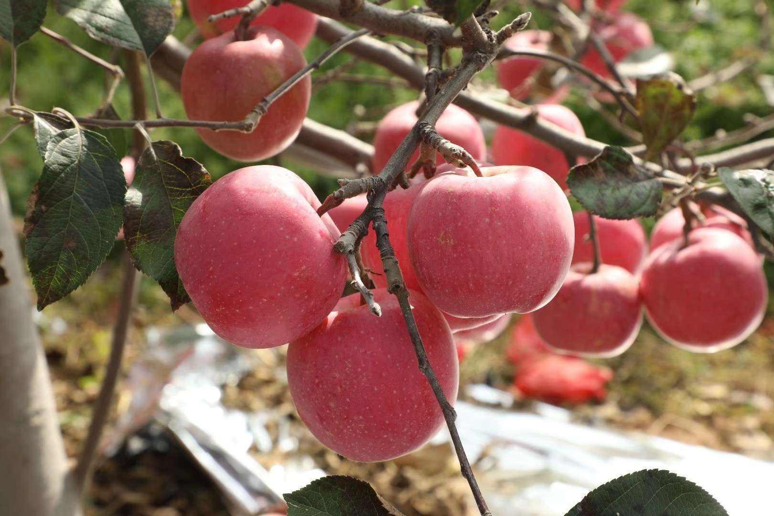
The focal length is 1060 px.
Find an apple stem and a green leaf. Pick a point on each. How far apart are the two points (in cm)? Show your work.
Apple stem: pixel (594, 243), depth: about 68.8 cm
Green leaf: pixel (72, 212), depth: about 48.0 cm
Gap in the image plane: about 27.7 cm
Depth gap = 68.8 - 48.0 = 20.8 cm
Straight-line distance = sqrt(gap in the image plane^2 + depth gap^2) = sqrt(27.7^2 + 20.8^2) = 34.6 cm
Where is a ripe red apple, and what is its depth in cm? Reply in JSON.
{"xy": [260, 258], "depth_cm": 46.0}
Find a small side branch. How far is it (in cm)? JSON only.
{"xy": [299, 77], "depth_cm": 51.2}
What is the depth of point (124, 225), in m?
0.492
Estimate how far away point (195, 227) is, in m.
0.470
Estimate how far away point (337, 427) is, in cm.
49.4
